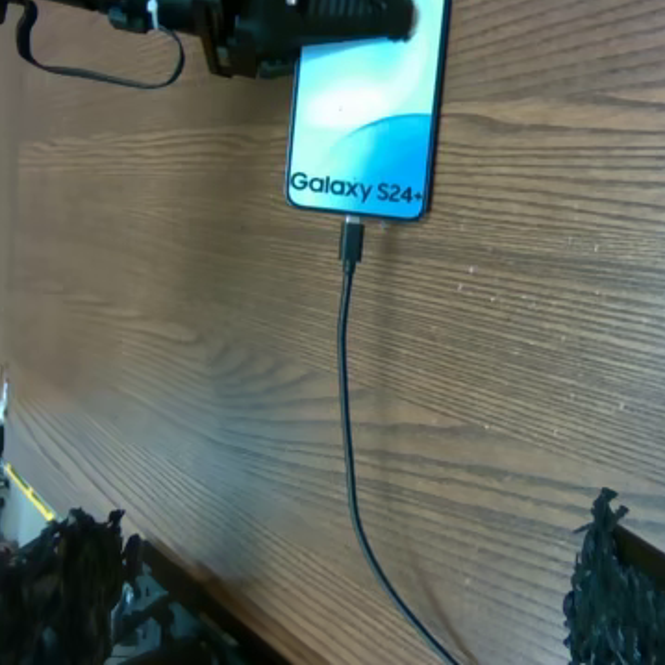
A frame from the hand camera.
you're the gripper. is the phone less than 220 mm from your fingertips? Format: JSON
Answer:
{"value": false}
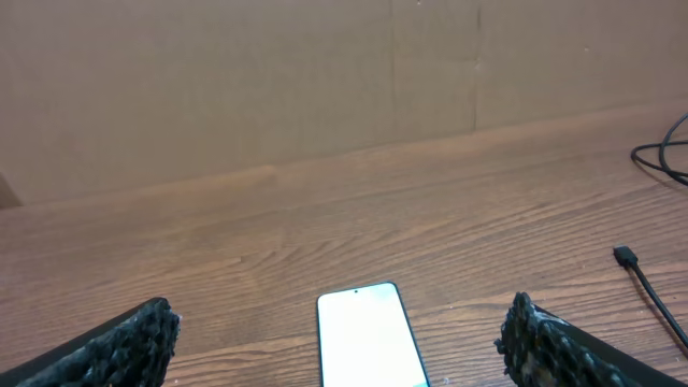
you're the gripper. is the phone less than 300 mm from your fingertips? Format: JSON
Answer:
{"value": true}
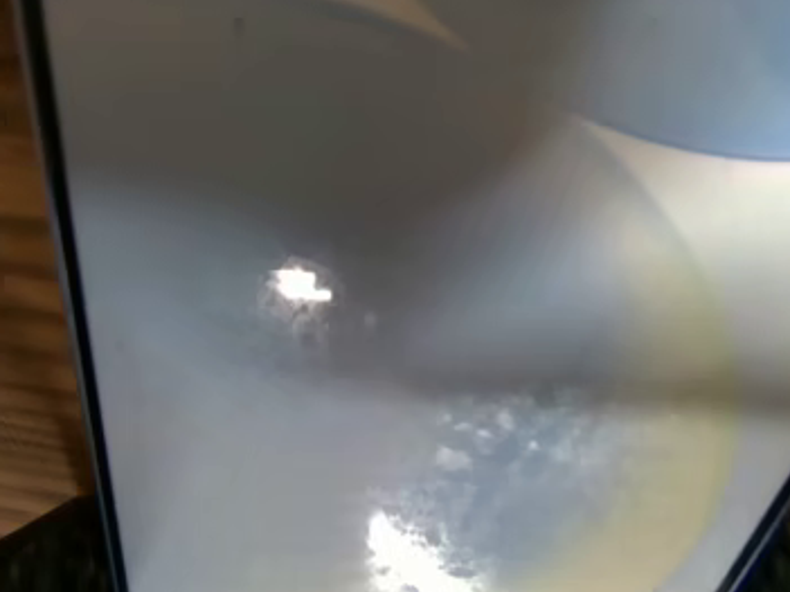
you're the gripper. is the phone less than 32 mm from your fingertips? Format: JSON
Answer:
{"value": false}
